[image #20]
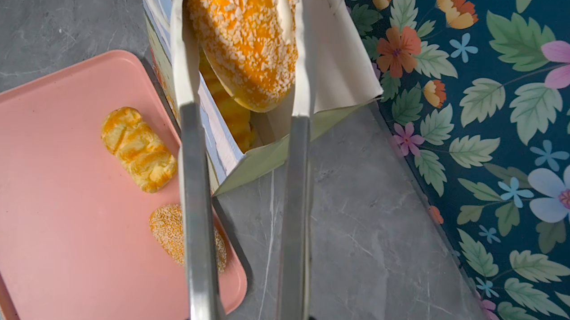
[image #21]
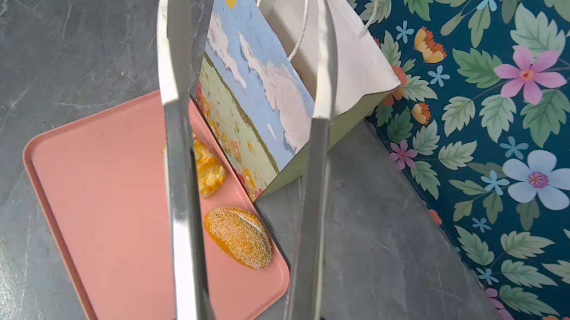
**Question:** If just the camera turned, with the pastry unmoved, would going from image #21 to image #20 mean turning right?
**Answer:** yes

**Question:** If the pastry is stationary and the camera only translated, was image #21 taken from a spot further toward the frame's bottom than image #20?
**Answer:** no

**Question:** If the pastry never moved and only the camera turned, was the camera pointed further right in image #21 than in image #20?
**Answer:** no

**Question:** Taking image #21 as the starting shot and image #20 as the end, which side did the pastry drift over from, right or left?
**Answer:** right

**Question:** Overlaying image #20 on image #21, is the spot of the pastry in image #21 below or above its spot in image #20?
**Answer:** below

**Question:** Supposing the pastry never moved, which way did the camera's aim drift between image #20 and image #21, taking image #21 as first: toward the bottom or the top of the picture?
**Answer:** the bottom

